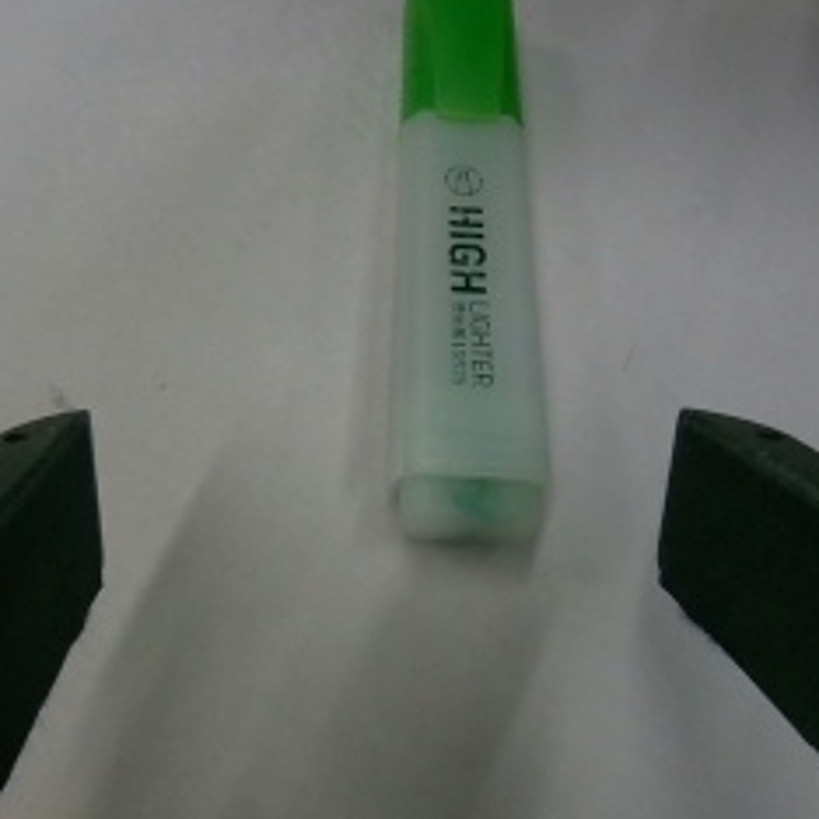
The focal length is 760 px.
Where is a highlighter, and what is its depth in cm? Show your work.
Position in the image: (470, 309)
Edges: (397, 262), (533, 262)
Span in the image = 533 - 397 = 136 px
Physical span ≈ 2.4 cm
Distance from the camera = focal length × physical span / span in the image = 760 × 2.4 / 136 = 13.4 cm
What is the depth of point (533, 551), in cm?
12.7
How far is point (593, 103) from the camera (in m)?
0.170
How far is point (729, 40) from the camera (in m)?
0.180
